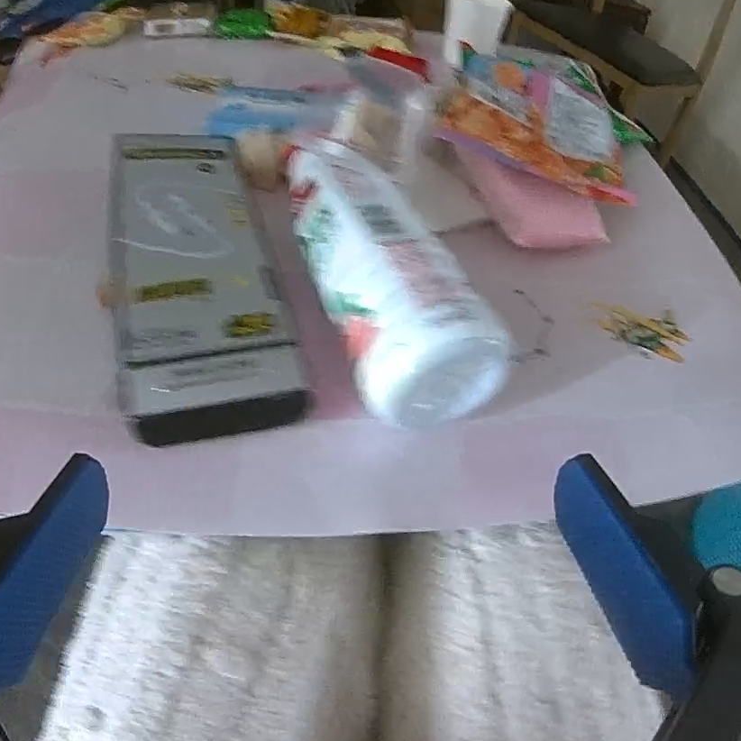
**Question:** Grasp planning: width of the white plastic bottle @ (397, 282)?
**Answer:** about 6.3 centimetres

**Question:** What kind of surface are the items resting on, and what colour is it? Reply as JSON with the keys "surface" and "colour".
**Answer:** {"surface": "tabletop", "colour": "pale pink"}

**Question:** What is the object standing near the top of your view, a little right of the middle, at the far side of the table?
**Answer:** It is a white cup.

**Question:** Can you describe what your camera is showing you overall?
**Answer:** I'm looking across a pale pink table cluttered with colourful packets, a white cylindrical container lying on its side, a long flat grey-and-black box and a white cup. The blue pads of my gripper show at the lower left and right, and there is a chair with a dark seat beyond the table. The picture is somewhat blurry.

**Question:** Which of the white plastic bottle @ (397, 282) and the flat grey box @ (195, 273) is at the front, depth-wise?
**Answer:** the white plastic bottle

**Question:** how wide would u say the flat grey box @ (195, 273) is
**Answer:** about 8.3 centimetres

